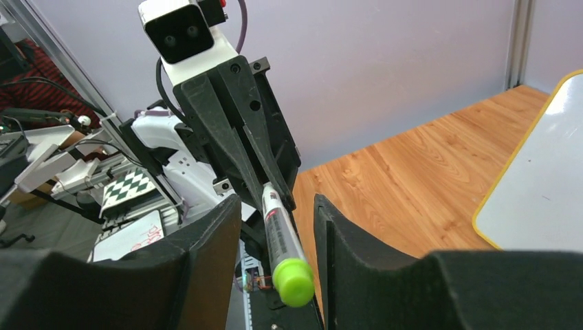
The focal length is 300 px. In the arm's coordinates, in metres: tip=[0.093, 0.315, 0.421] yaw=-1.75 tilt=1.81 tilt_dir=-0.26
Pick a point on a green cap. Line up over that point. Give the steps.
Green cap: pixel (292, 273)
Going straight down, the gripper lands at: (276, 201)
Offset right in the image: about 0.018 m
Offset up in the image: about -0.066 m
Image right, in the arm's axes = (cos(yaw), sin(yaw)) = (cos(-1.75), sin(-1.75)) = (-0.178, -0.984)
Image up, in the arm's axes = (-sin(yaw), cos(yaw)) = (0.984, -0.178)
Move = offset right * image right + offset up * image up = 0.018 * (-0.178, -0.984) + (-0.066) * (0.984, -0.178) = (-0.068, -0.006) m
Goal = tip + move = (0.093, 0.315) + (-0.068, -0.006) = (0.025, 0.309) m
Distance to move = sqrt((-0.068)^2 + (-0.006)^2) = 0.068 m
Already lined up (within 0.02 m)? 0.068 >= 0.02, so no
